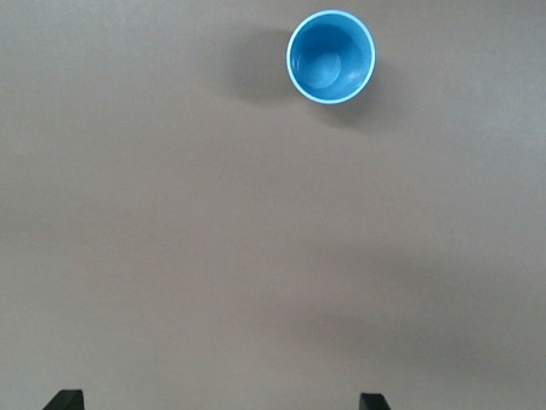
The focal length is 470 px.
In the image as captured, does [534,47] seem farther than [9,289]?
No

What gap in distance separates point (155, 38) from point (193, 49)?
42 mm

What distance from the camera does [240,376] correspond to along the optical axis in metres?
0.604

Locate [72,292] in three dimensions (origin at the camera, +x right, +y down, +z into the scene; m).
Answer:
(-0.254, 0.111, 0.578)

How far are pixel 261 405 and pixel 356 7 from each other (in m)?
0.500

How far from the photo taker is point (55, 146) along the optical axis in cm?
54.1

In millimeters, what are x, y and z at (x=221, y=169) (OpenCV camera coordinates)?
(-60, -41, 550)

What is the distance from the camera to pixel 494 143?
548 millimetres

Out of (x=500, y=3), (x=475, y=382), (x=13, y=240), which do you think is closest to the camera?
(x=500, y=3)

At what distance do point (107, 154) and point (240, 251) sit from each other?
0.194 metres

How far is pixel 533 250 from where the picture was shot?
1.878 ft

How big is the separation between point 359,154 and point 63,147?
343 mm

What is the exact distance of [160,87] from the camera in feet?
1.739

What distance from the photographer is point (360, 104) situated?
0.538 m

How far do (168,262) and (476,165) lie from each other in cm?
38.2

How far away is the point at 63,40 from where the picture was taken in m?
0.517

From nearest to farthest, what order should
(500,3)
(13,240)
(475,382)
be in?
(500,3) < (13,240) < (475,382)

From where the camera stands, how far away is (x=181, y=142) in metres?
0.543

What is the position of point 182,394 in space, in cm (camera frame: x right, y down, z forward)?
(-12.1, 25.4, 60.9)

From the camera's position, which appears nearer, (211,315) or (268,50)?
(268,50)

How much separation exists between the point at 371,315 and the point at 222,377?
210mm

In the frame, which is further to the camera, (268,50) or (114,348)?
(114,348)

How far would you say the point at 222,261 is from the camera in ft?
1.876
